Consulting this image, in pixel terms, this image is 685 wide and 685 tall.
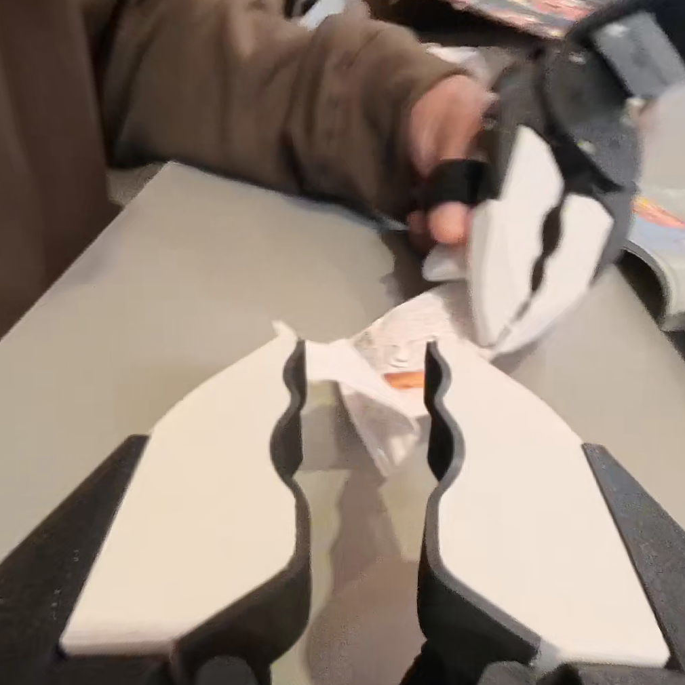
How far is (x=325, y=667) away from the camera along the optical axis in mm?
164

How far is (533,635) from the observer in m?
0.06

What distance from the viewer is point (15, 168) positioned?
0.25m

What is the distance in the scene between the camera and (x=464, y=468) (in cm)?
8.7

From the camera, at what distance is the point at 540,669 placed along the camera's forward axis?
0.06m

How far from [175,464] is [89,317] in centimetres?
19.7

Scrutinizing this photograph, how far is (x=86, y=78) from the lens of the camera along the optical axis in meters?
0.29

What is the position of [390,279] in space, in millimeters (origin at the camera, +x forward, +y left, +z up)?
(316, -29, 35)

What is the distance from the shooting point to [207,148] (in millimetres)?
357

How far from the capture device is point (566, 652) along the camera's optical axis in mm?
60

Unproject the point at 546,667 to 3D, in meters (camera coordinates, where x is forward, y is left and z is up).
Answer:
(0.060, -0.024, -0.038)

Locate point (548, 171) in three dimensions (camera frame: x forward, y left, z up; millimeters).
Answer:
(233, -88, 71)

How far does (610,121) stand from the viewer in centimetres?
25.7

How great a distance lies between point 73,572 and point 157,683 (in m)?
0.02
